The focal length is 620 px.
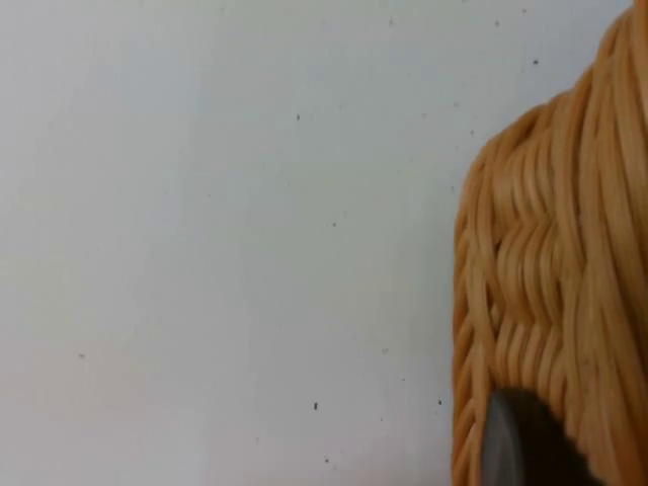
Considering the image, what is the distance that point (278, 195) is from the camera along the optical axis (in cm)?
15.1

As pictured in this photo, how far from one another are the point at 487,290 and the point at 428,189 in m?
0.04

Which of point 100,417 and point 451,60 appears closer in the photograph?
point 100,417

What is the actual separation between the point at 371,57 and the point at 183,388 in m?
0.09

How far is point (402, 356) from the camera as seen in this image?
6.44 inches

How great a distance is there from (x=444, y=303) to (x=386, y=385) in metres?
0.03

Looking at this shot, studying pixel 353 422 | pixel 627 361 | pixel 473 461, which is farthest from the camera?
pixel 353 422

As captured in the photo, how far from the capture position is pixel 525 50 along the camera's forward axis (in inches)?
6.97

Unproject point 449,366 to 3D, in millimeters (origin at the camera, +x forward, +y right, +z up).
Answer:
(169, 33, -30)

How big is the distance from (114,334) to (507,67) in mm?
125

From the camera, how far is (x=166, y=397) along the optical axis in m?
0.14

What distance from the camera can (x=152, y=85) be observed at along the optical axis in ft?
0.46

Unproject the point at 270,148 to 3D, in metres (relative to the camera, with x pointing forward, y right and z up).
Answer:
(0.150, -0.014, 0.026)

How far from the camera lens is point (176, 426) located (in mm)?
140

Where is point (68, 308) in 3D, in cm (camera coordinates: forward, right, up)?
(13.1, -5.4, -1.1)

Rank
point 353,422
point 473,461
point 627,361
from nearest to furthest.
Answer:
point 627,361 < point 473,461 < point 353,422

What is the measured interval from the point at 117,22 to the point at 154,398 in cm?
8.3

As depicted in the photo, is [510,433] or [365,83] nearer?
[510,433]

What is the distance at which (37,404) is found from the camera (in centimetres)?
12.9

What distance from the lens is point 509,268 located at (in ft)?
0.40

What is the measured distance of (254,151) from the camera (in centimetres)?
14.8

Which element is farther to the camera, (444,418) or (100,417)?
(444,418)

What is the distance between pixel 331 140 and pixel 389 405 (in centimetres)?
7.0
